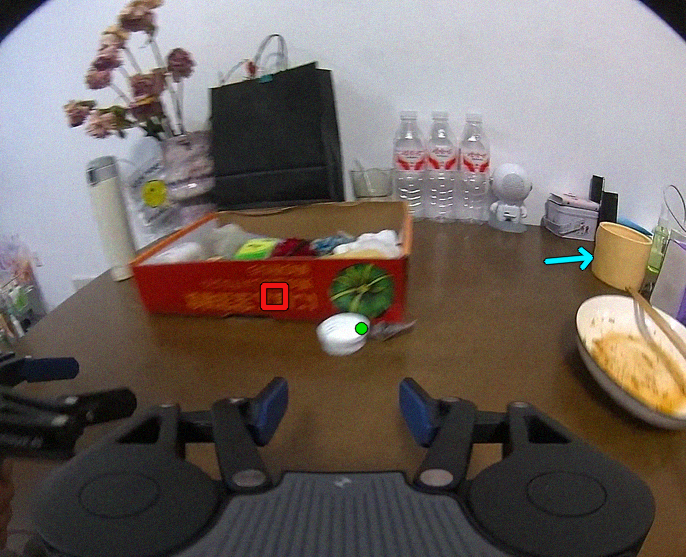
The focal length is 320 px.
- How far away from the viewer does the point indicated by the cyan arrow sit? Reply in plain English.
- Looking through the camera, the point indicated by the cyan arrow is about 43.1 cm away.
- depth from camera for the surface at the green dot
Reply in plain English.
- The range from the camera to the surface at the green dot is 27.4 cm.
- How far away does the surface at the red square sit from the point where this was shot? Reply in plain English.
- The range from the camera to the surface at the red square is 30.6 cm.
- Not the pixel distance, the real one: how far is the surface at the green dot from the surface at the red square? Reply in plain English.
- From the surface at the green dot to the surface at the red square it is 9.3 cm.
